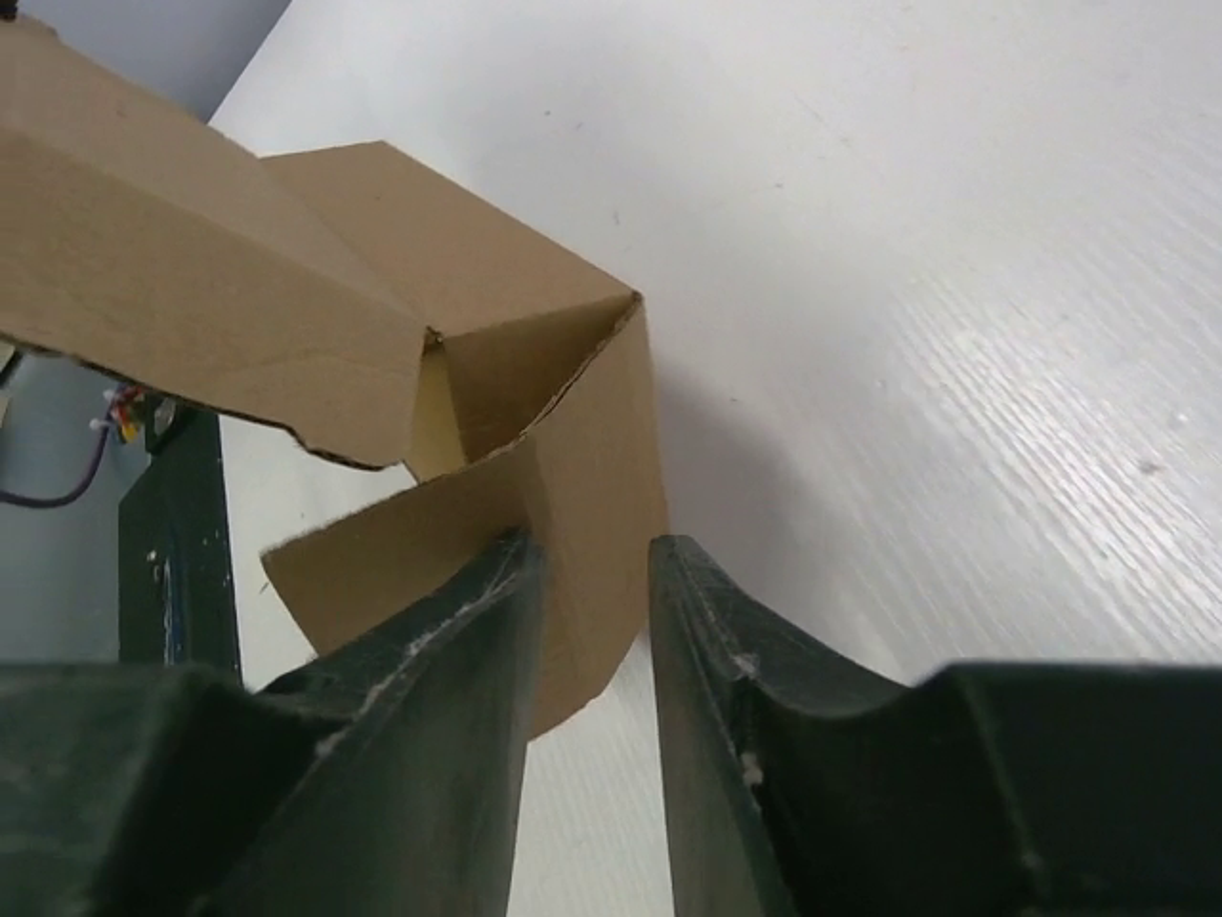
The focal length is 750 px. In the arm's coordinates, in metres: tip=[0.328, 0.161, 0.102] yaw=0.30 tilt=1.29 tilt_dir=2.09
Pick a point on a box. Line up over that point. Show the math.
Box: pixel (592, 459)
Where the gripper would land: (794, 606)
Offset right in the image ≈ -0.002 m
Offset up in the image ≈ 0.020 m
Image right, in the arm's axes = (cos(yaw), sin(yaw)) = (cos(0.30), sin(0.30)) = (0.955, 0.296)
Image up, in the arm's axes = (-sin(yaw), cos(yaw)) = (-0.296, 0.955)
Move = offset right * image right + offset up * image up = -0.002 * (0.955, 0.296) + 0.020 * (-0.296, 0.955) = (-0.008, 0.019) m
New position = tip + move = (0.328, 0.161) + (-0.008, 0.019) = (0.320, 0.180) m
Distance to move = sqrt((-0.008)^2 + 0.019^2) = 0.021 m
Already lined up (within 0.02 m)? 0.021 >= 0.02, so no
